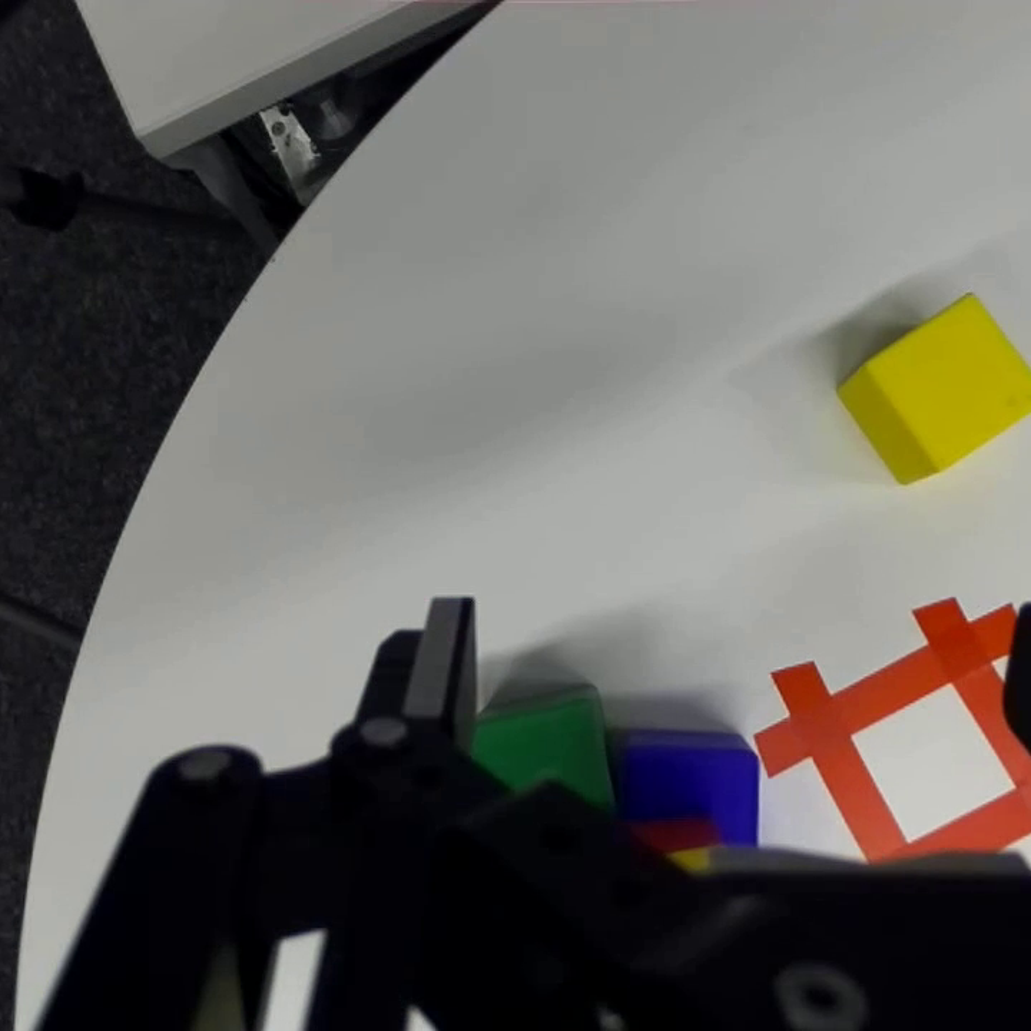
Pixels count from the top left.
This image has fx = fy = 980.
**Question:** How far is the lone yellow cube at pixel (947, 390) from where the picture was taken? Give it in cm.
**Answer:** 36.2 centimetres

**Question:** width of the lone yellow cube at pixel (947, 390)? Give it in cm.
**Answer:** 6.5 centimetres

